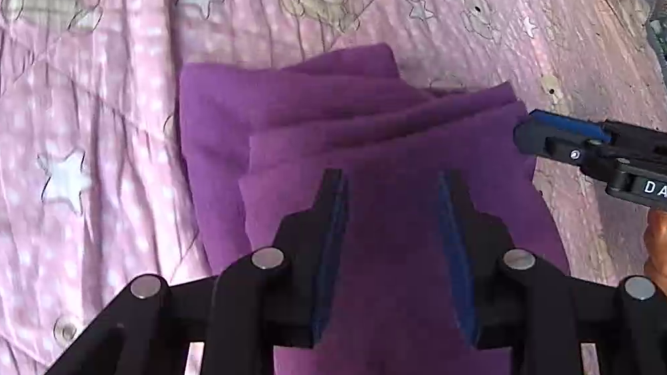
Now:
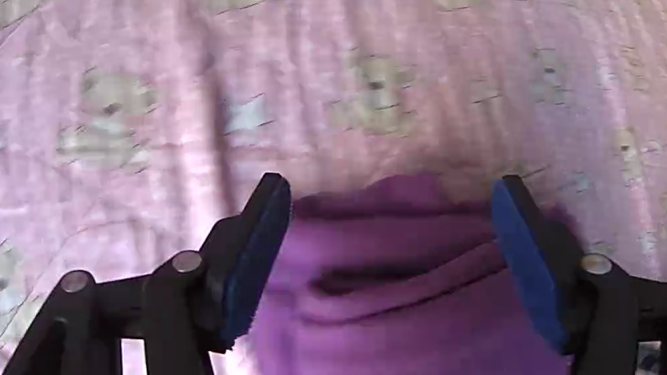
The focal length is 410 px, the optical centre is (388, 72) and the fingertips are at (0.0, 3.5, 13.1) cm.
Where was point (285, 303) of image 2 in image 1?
[236, 169]
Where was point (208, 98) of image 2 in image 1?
out of view
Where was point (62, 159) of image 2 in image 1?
[4, 18]
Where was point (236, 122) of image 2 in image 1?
out of view
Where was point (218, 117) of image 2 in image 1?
out of view
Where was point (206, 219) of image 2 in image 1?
[150, 84]
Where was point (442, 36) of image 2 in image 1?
out of view
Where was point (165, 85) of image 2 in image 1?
out of view
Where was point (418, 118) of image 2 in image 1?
[361, 19]
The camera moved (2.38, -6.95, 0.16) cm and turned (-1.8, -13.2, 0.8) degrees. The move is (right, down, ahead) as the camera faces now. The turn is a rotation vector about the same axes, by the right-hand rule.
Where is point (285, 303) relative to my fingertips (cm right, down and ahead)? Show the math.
Same point in image 1: (236, 169)
Lens distortion: too large to triangulate
Depth ≈ 15.8 cm
Right of the camera ≈ -4.6 cm
Down from the camera ≈ 10.3 cm
From the fingertips = (right, down, depth) − fingertips = (-4.6, 10.3, 15.8) − (0.0, 3.5, 13.1) = (-4.6, 6.8, 2.7) cm
Between the fingers? no
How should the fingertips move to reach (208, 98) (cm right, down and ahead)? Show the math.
Same point in image 1: out of view, so can't triangulate
Depth ≈ 20.0 cm
Right of the camera ≈ -9.5 cm
Down from the camera ≈ 1.4 cm
From the fingertips = (right, down, depth) − fingertips = (-9.5, 1.4, 20.0) − (0.0, 3.5, 13.1) = (-9.5, -2.1, 6.9) cm
Between the fingers? no
